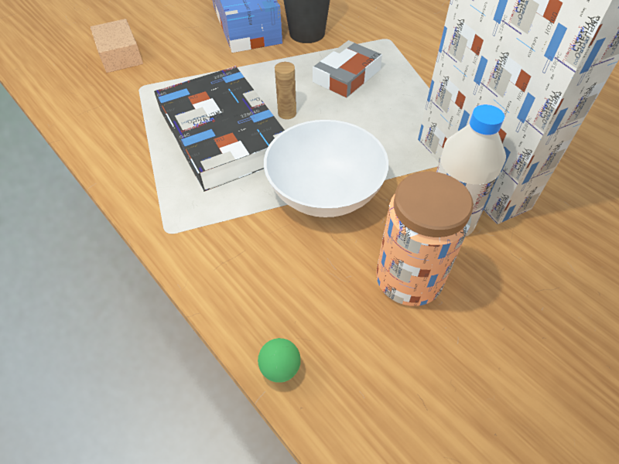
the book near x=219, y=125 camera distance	63.3 cm
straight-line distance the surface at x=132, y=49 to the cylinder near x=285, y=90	29.2 cm
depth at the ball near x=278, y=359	42.9 cm
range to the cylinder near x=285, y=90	65.2 cm
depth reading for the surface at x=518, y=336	48.4 cm
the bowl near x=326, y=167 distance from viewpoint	62.5 cm
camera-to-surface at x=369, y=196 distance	52.7 cm
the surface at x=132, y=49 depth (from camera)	75.6 cm
